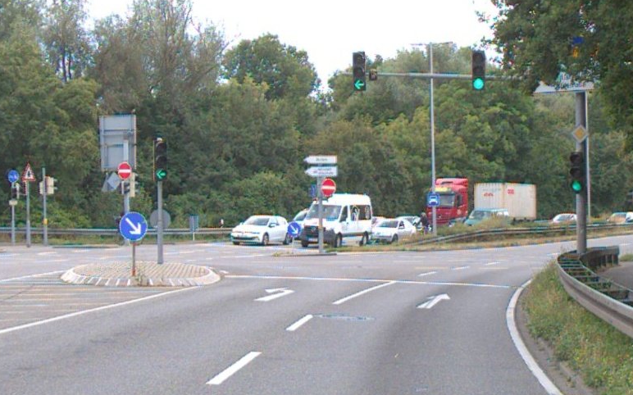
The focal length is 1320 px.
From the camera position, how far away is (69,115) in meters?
79.6

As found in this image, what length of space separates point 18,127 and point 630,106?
46468 millimetres

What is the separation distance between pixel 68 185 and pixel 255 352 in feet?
212

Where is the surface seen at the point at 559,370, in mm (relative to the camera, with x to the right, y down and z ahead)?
(2676, 1814, 14462)

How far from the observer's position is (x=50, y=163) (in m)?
77.8

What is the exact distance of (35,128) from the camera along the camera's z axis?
3153 inches

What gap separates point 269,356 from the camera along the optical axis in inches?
588

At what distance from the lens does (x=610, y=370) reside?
1238cm

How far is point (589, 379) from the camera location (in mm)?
12907

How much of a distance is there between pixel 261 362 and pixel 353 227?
54.3m

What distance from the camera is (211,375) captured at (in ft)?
42.1

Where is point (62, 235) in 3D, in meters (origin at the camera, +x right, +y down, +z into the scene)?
(-14.63, 2.08, 76.68)

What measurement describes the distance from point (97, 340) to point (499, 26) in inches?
672

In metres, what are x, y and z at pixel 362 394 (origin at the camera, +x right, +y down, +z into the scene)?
(0.40, 1.67, 11.71)

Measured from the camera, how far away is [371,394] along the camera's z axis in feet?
38.8

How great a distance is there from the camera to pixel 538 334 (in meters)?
18.5
